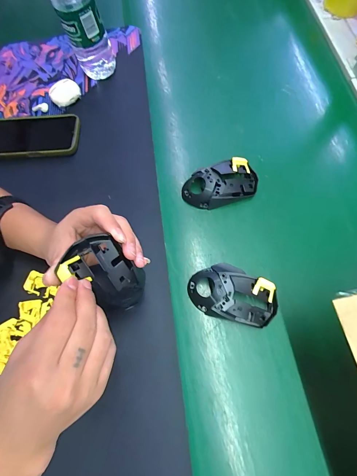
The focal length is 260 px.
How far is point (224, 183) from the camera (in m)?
0.391
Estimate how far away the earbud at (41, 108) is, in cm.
47.5
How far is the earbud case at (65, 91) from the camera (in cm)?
47.5
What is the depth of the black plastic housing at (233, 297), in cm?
35.1
